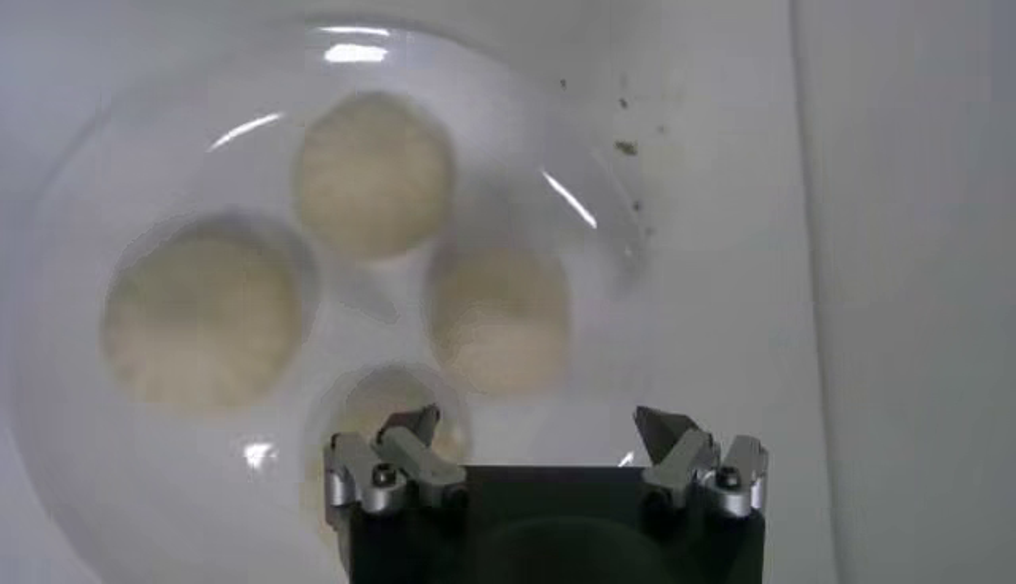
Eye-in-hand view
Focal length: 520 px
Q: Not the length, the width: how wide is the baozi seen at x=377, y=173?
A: Around 8.2 centimetres.
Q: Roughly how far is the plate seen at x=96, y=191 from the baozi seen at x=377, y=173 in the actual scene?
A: Around 12.5 centimetres.
